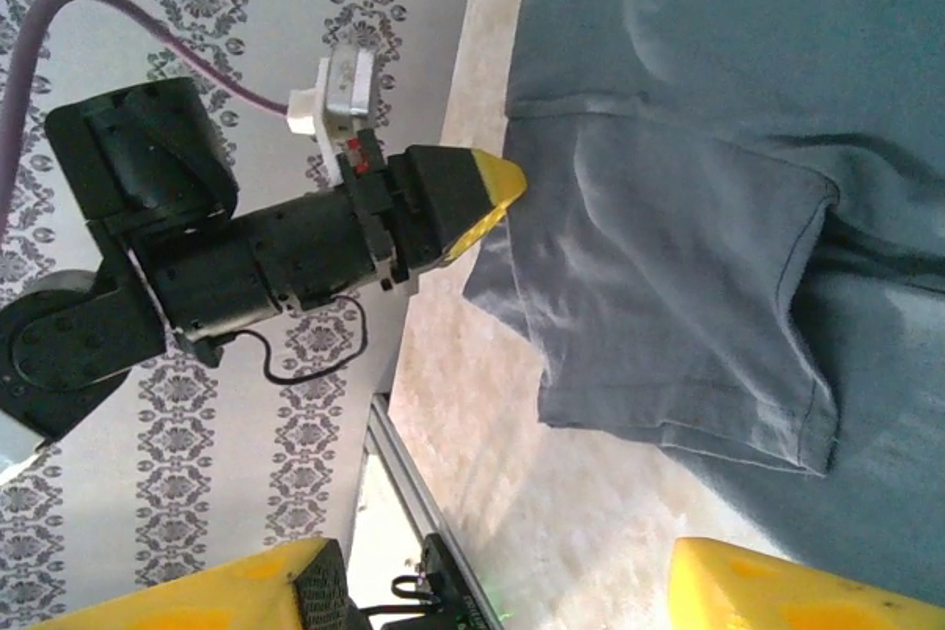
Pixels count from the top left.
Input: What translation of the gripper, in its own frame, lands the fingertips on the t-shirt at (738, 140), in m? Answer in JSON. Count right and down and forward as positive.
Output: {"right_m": 0.096, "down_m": -0.035, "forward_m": 0.190}
